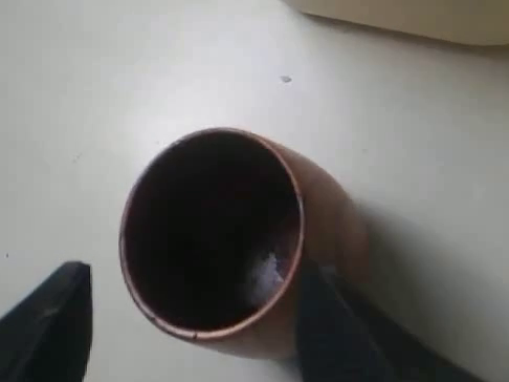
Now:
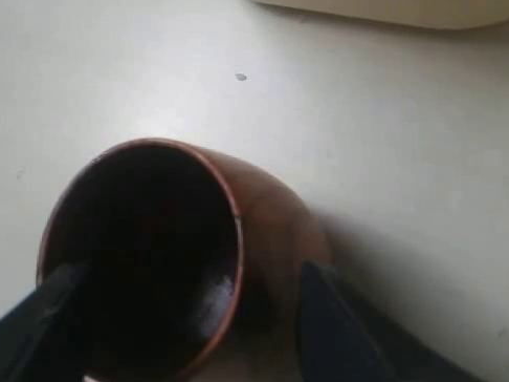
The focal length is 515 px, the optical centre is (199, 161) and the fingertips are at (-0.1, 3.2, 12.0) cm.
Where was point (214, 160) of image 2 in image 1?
[278, 148]
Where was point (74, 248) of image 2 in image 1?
[149, 222]
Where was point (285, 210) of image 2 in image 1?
[333, 195]
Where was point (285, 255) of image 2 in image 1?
[333, 234]
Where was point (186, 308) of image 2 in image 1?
[236, 278]
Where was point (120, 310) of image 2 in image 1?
[182, 276]
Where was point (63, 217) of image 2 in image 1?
[141, 195]
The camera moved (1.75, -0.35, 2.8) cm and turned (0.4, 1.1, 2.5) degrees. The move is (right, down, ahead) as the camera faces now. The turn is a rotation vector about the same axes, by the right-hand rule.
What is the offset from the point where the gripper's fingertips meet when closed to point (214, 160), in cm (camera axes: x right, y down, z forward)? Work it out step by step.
Match in image 1: (278, 148)
Lens distortion: small
Without the rotation = (278, 148) rotated by (-0.4, -1.1, -2.5) degrees = (267, 148)
Disparity in x = 267 - 214 = 53 px
Pixels from centre = 267 - 199 = 68 px
Depth = (focal length · move right - pixels from centre · move ahead) / disparity = (515 · 1.75 - 68 · 2.8) / 53 = (901.25 - 190.4) / 53 = 710.85 / 53 = 13.4 cm
Right of the camera = (x - centre x) · depth / focal length = (214 - 199) · 13.4 / 515 = 0.4 cm
Down from the camera = (y - centre y) · depth / focal length = (160 - 161) · 13.4 / 515 = 0.0 cm
Offset = (right, down, depth) - fingertips = (0.4, 0.0, 13.4) - (-0.1, 3.2, 12.0) = (0.5, -3.2, 1.4) cm
Is that point where the fingertips would close? no
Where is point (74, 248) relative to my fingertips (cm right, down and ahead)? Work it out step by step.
Match in image 1: (149, 222)
Lens distortion: small
Without the rotation = (149, 222) rotated by (-0.4, -1.1, -2.5) degrees = (142, 228)
Disparity in x = 142 - 74 = 68 px
Pixels from centre = 142 - 199 = -57 px
Depth = (focal length · move right - pixels from centre · move ahead) / disparity = (515 · 1.75 - (-57) · 2.8) / 68 = (901.25 - (-159.6)) / 68 = 1060.85 / 68 = 15.6 cm
Right of the camera = (x - centre x) · depth / focal length = (74 - 199) · 15.6 / 515 = -3.8 cm
Down from the camera = (y - centre y) · depth / focal length = (248 - 161) · 15.6 / 515 = 2.6 cm
Offset = (right, down, depth) - fingertips = (-3.8, 2.6, 15.6) - (-0.1, 3.2, 12.0) = (-3.7, -0.6, 3.6) cm
Is that point where the fingertips would close? no
